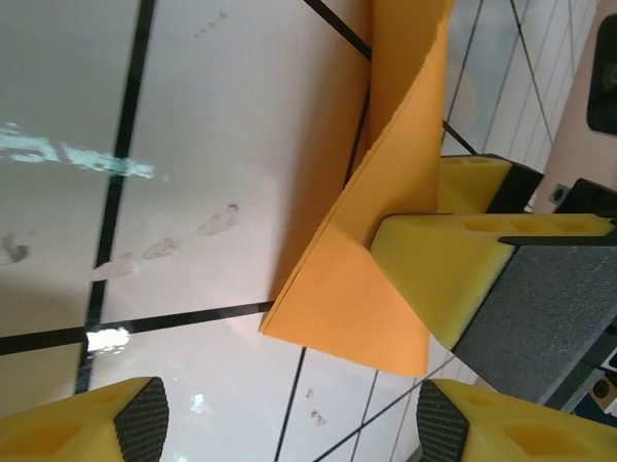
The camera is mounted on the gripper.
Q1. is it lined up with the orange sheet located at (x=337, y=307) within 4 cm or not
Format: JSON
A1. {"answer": true}

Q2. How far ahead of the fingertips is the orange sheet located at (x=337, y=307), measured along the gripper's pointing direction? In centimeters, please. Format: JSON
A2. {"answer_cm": 5.7}

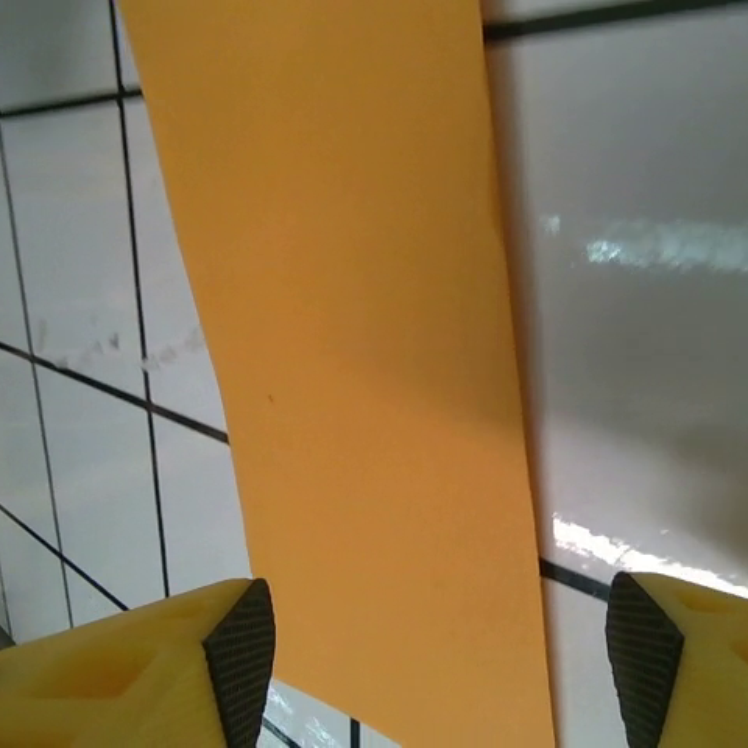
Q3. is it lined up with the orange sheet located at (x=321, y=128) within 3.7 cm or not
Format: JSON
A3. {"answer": false}

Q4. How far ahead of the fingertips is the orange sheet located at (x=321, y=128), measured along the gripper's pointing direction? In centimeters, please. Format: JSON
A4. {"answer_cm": 8.2}

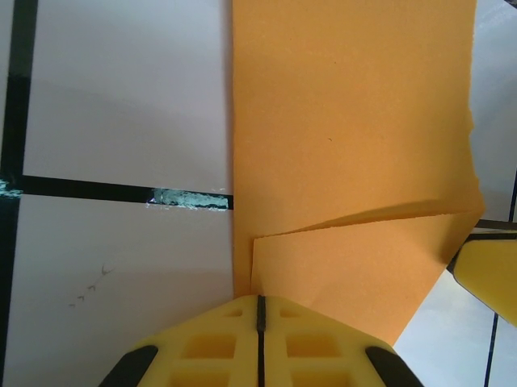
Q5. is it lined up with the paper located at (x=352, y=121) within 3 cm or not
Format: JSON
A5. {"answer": false}

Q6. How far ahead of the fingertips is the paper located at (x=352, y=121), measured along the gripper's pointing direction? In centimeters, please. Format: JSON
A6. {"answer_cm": 3.4}

